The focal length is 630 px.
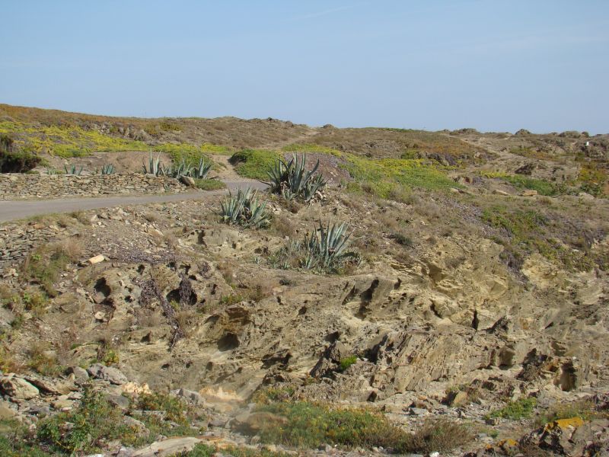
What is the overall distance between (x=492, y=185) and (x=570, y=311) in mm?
15720

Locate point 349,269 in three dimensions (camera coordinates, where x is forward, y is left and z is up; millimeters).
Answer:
(13211, -950, -854)

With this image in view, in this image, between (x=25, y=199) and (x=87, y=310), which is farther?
(x=25, y=199)

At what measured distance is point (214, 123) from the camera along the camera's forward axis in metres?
45.8

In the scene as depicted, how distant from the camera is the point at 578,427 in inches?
304

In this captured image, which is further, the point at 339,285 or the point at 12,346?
the point at 339,285

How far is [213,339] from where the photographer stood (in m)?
10.3

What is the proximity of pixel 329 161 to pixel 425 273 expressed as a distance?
42.3 feet

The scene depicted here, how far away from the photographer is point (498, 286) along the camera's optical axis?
15.8 meters

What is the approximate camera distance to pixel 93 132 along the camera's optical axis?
109 ft

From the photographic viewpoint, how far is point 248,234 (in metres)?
13.5

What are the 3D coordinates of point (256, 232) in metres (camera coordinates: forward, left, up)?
(13.76, 1.04, -0.09)

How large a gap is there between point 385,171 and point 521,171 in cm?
1083

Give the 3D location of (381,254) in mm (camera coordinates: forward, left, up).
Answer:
(14398, -1749, -583)

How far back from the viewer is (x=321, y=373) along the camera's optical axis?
10266 mm

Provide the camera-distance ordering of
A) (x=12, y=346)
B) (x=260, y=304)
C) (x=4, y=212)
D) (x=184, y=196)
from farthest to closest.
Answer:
(x=184, y=196)
(x=4, y=212)
(x=260, y=304)
(x=12, y=346)

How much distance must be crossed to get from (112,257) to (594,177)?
3119 cm

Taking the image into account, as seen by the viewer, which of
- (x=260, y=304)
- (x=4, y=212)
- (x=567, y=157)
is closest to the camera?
(x=260, y=304)

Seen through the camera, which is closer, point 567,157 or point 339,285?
point 339,285

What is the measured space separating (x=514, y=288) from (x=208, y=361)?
354 inches

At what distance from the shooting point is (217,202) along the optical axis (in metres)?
15.1

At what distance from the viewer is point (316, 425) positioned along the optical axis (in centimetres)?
789

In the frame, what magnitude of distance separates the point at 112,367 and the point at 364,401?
3.82 meters
